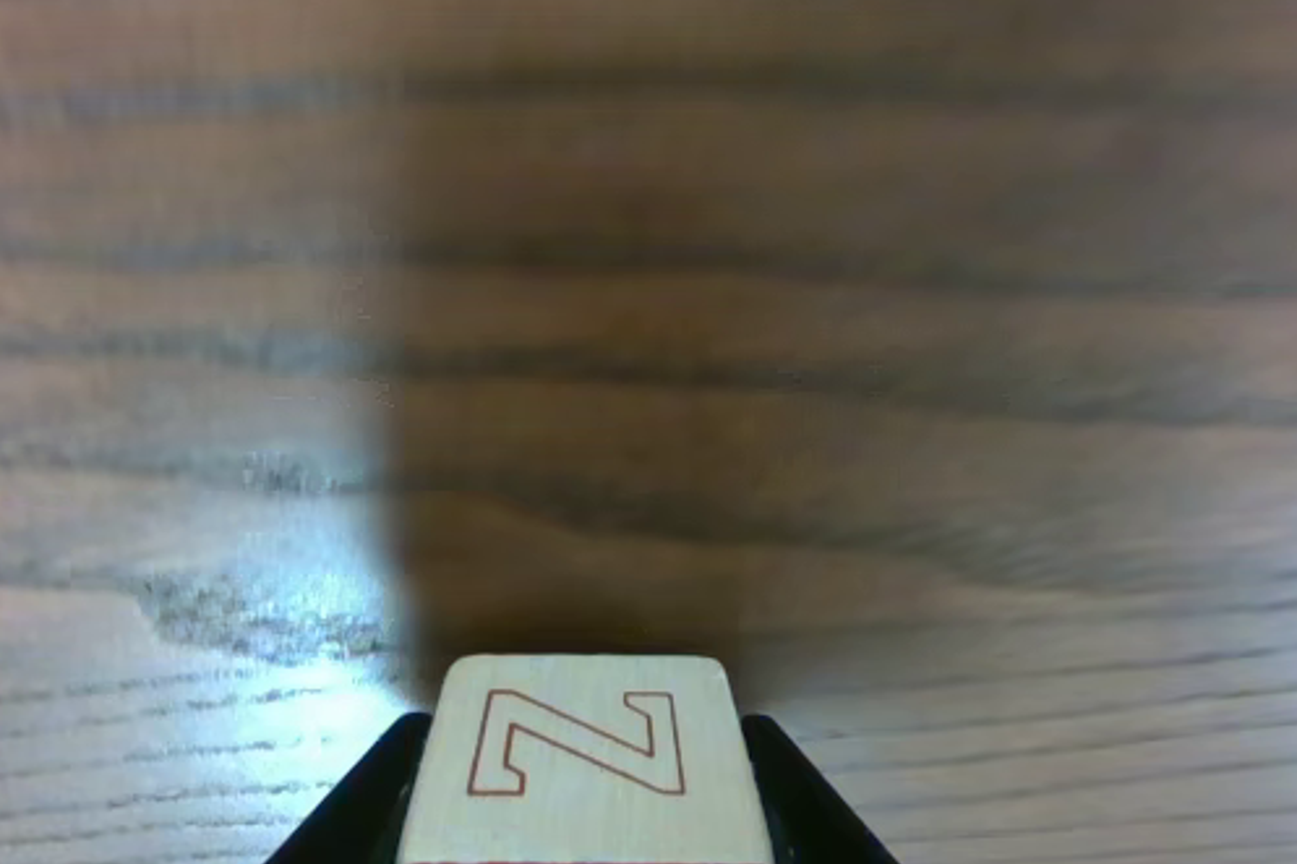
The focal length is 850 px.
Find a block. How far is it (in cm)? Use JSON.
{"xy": [585, 810], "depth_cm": 7.0}
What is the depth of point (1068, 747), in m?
0.10
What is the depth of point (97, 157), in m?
0.09
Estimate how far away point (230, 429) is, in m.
0.09
